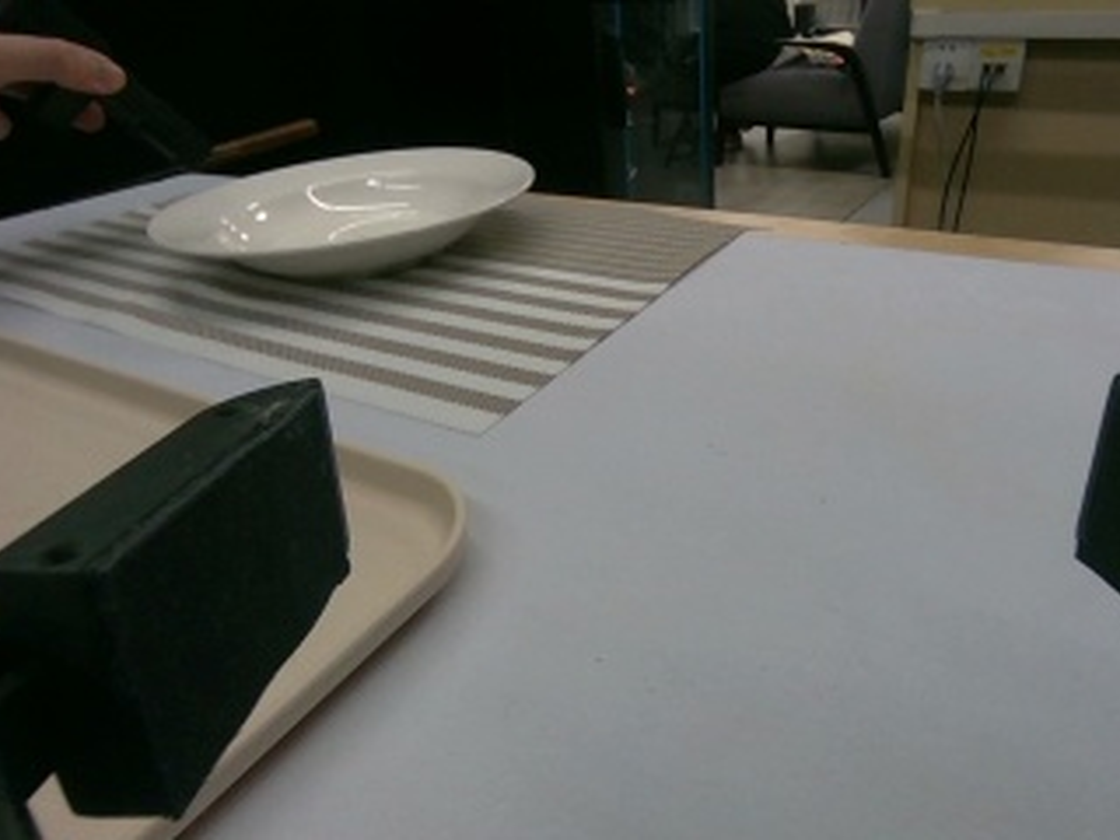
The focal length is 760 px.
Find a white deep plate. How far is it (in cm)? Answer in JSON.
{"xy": [334, 218], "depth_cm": 49.2}
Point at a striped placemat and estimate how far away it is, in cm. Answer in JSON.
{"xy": [439, 341], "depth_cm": 34.1}
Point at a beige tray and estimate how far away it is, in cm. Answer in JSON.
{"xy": [33, 421], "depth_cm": 29.1}
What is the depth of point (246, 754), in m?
0.152
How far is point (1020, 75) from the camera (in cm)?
132.0
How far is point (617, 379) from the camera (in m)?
0.301
